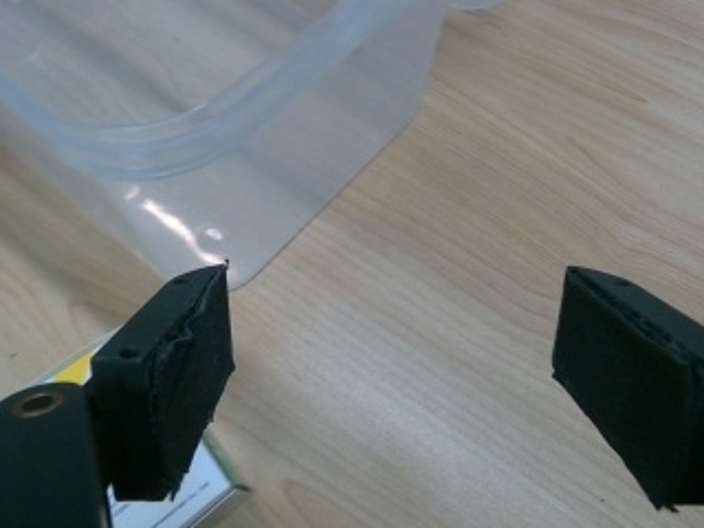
<question>Can you measure the point at <18, 190> to the point at <482, 476> (m)?</question>
<answer>0.241 metres</answer>
<question>Which one is farther, camera-wise: the point at <482, 476> or the point at <18, 190>?</question>
<answer>the point at <18, 190></answer>
<question>how far the point at <628, 62> from the point at <619, 383>
(Unit: m)</question>
<answer>0.286 metres</answer>
<question>Find the depth of the point at <42, 47>. (Unit: m)</question>
<answer>0.269 metres</answer>
<question>Length of the straight line joining the point at <42, 47> and the point at <161, 243> (m)?</question>
<answer>0.154 metres</answer>
